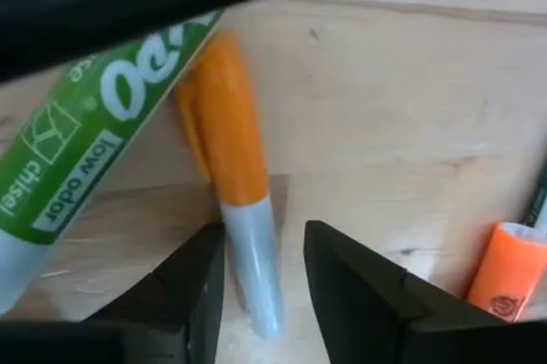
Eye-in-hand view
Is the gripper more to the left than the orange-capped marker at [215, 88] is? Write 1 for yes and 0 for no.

0

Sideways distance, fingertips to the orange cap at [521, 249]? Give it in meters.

right by 0.091

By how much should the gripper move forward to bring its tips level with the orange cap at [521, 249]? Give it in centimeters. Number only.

2.6

